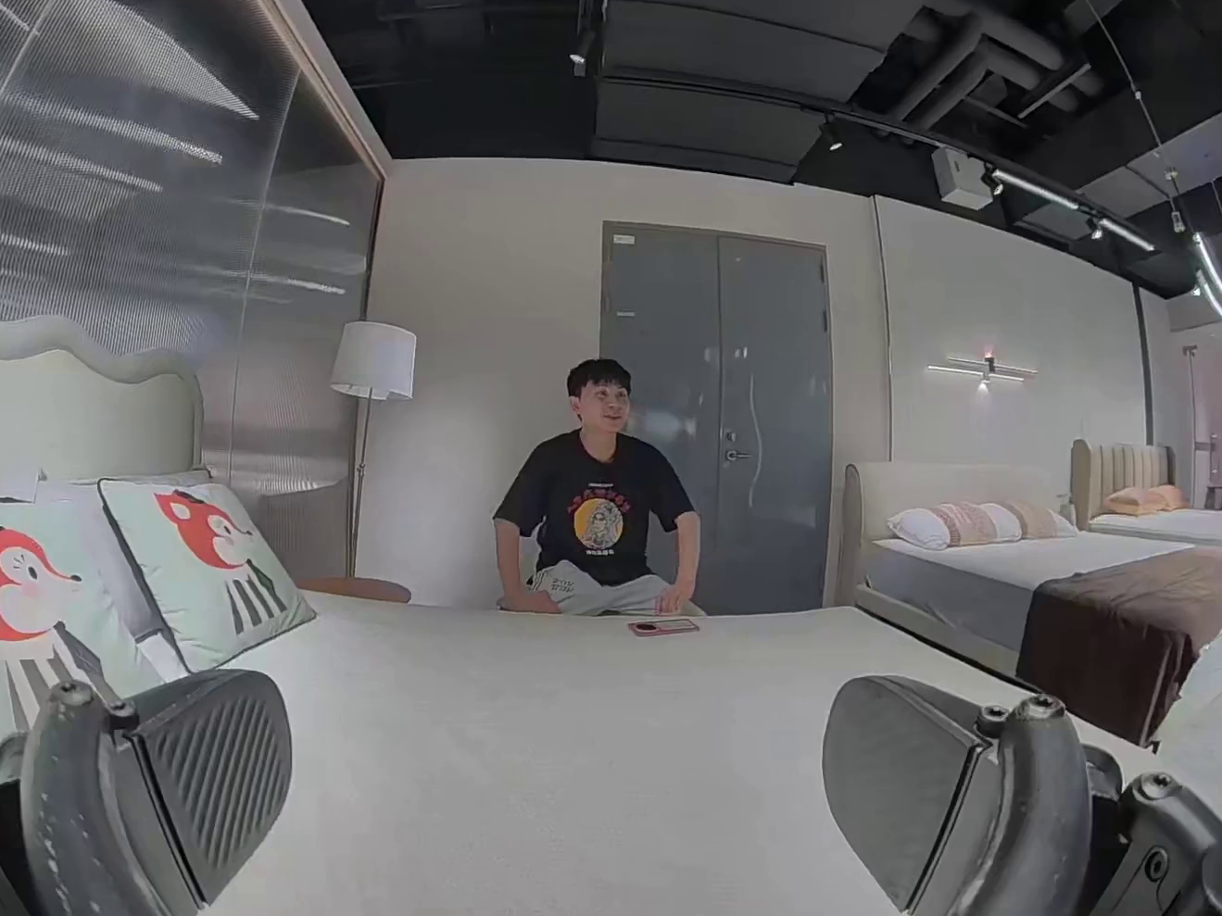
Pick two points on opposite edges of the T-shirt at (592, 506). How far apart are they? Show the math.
True span ≈ 51.6 cm
Opposite edges: (551, 564), (641, 439)
Span in pixels = √((641 - 551)² + (564 - 439)²) = 154 px
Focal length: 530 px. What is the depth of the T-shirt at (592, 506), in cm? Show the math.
Depth = focal length × true span / span in pixels = 530 × 51.6 / 154 = 177.6 cm
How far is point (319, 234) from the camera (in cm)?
225.8
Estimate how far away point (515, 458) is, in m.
2.861
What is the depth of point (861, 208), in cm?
304.6
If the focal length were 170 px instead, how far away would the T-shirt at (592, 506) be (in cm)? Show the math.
Depth = focal length × true span / span in pixels = 170 × 51.6 / 154 = 57.0 cm
